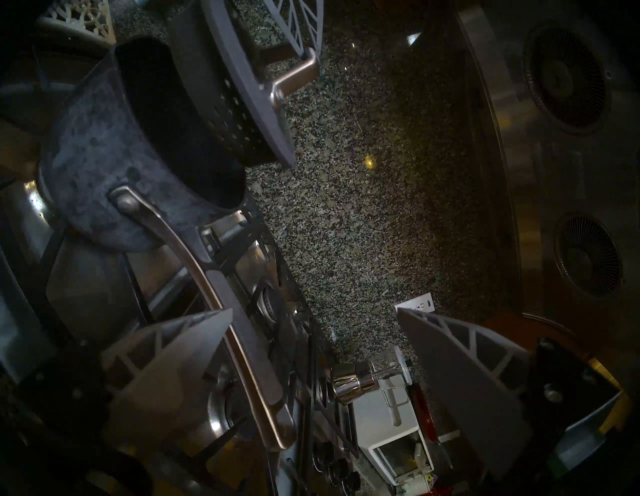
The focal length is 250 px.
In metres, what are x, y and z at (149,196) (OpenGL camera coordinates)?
(-0.093, 0.028, -0.128)

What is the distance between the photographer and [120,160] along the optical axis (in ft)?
0.366

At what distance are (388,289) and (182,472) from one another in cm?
62.5

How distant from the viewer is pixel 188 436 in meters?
0.177

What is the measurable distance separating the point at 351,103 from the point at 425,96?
0.173 m

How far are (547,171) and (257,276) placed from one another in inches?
25.32

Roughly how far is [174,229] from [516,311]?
923 mm

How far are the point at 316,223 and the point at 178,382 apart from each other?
22.14 inches

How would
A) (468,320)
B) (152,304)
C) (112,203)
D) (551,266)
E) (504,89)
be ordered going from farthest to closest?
(468,320) → (551,266) → (504,89) → (152,304) → (112,203)

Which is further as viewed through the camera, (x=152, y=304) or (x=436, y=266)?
(x=436, y=266)

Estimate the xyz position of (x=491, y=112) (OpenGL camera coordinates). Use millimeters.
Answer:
(402, 306, -485)

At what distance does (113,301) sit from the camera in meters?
0.161

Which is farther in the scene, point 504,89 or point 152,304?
point 504,89

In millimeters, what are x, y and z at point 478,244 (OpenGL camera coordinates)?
(449, 5, -635)

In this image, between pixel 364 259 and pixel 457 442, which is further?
pixel 457 442

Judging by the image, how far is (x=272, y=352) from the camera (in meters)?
0.362

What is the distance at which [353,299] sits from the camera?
0.702 metres

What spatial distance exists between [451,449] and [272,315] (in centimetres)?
127.9

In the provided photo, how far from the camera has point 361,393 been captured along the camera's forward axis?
55.2 centimetres

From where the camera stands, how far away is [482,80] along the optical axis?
0.460 meters

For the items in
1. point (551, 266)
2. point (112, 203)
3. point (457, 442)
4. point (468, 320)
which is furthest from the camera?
point (457, 442)

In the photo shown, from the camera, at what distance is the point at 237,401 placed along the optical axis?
26.3 cm

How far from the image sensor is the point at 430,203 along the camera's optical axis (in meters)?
0.601
